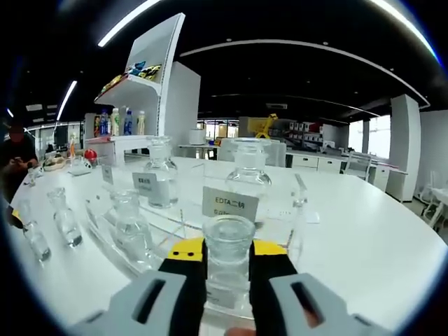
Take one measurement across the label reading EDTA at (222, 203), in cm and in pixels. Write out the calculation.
True size ≈ 4.9 cm
Edge pixels: (202, 200), (257, 209)
Size in pixels = sqrt((257 - 202)^2 + (209 - 200)^2) = 56 px
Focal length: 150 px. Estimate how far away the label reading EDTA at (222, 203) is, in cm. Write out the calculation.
Distance = focal length * true size / size in pixels = 150 * 4.9 / 56 = 13.1 cm
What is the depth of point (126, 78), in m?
0.577
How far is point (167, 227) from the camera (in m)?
0.135
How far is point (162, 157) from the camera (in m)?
0.167
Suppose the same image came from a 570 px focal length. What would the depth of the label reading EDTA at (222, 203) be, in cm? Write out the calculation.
Distance = focal length * true size / size in pixels = 570 * 4.9 / 56 = 49.9 cm
